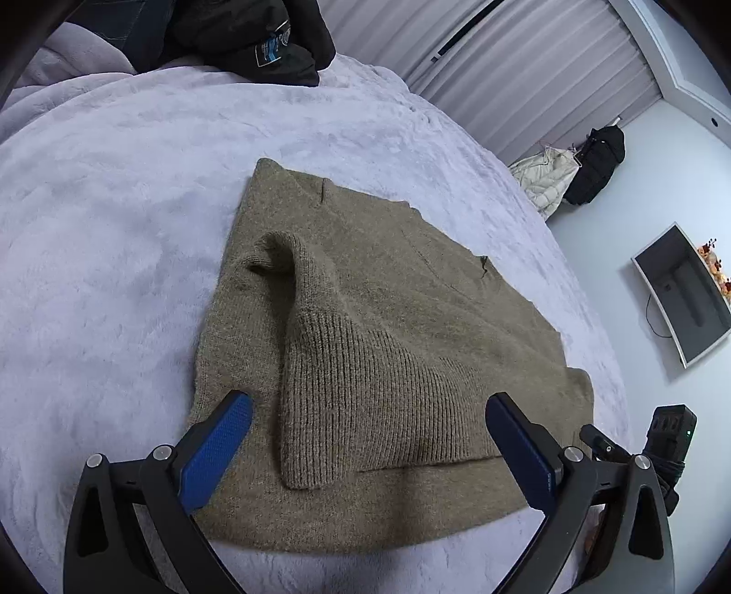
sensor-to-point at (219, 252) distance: 14.8 cm
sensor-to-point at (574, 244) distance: 152.8 cm
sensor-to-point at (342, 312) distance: 12.6 cm
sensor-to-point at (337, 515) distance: 10.1 cm
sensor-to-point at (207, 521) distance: 7.3 cm
